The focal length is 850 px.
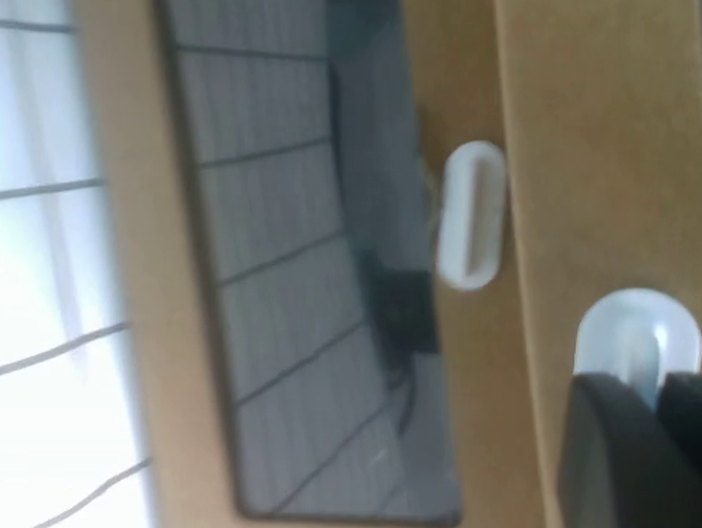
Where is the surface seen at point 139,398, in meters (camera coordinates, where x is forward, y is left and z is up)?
(0.300, 0.075, -0.047)

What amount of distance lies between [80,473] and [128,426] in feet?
0.088

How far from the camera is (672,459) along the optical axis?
0.303 ft

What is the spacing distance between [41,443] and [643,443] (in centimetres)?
20.9

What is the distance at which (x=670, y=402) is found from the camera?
11.9cm

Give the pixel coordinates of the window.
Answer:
[292,276]

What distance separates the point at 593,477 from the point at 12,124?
22.2cm

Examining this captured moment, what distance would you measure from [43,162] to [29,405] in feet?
0.250

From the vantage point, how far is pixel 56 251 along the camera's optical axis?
0.885 feet

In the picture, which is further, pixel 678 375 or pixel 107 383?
pixel 107 383

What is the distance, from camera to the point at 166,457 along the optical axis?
0.290 m

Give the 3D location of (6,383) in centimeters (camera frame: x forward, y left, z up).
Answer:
(24.7, 10.0, -3.5)

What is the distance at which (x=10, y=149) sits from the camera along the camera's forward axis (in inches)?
10.12

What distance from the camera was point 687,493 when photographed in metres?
0.086

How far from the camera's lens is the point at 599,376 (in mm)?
115

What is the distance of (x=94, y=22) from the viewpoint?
283mm
